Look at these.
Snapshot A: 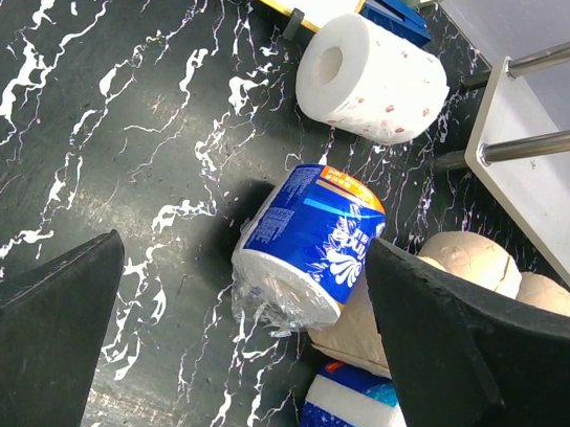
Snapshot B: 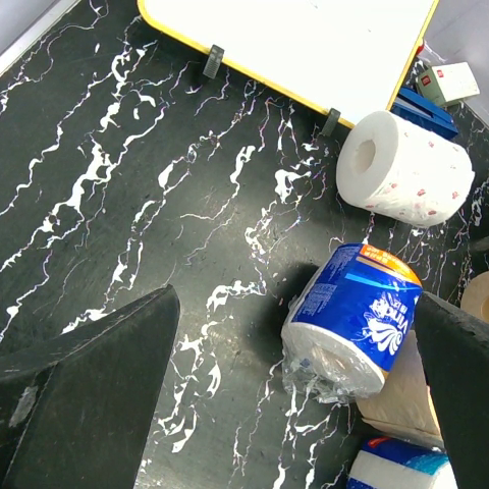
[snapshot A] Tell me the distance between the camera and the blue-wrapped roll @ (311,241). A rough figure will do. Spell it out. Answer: Three hundred twenty-three millimetres
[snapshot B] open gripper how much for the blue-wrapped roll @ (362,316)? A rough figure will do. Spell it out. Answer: One hundred three millimetres
